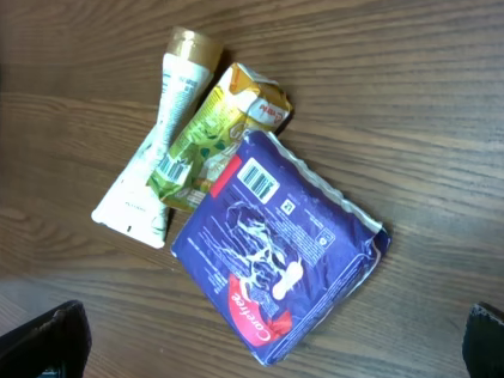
Does the green packet at pixel (247, 105) sit on the left-hand side of the gripper in this picture? Reply YES or NO. YES
